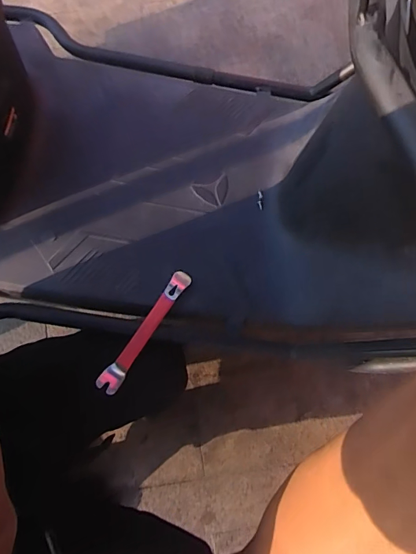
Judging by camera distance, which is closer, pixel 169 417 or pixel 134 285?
pixel 134 285

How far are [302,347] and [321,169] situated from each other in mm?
245

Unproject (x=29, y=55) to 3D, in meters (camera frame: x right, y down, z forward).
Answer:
(-0.294, -0.365, 0.697)

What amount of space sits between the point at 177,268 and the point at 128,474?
1.555ft

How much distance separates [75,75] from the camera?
2.285ft

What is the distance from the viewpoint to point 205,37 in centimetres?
109.3

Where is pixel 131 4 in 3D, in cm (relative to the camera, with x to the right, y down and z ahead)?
(-20.2, -72.0, 112.2)

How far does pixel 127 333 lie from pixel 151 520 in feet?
0.838

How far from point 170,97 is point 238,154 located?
155mm

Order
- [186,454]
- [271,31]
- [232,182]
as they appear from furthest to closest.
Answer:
[271,31], [186,454], [232,182]

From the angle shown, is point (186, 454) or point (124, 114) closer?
point (124, 114)

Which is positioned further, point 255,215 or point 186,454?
point 186,454

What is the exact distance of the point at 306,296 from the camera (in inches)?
23.40

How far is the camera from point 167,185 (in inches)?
25.76

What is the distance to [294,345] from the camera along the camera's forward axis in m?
0.603

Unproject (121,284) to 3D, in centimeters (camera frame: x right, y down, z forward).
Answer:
(-12.3, 1.1, 59.9)

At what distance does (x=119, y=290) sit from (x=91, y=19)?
895mm

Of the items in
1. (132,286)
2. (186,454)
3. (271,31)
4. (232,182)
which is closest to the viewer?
(132,286)

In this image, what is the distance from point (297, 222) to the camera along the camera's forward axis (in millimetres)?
604

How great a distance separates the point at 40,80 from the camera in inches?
26.98

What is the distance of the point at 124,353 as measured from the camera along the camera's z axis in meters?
0.579

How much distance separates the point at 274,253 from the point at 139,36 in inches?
31.49

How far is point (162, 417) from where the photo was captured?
2.855ft
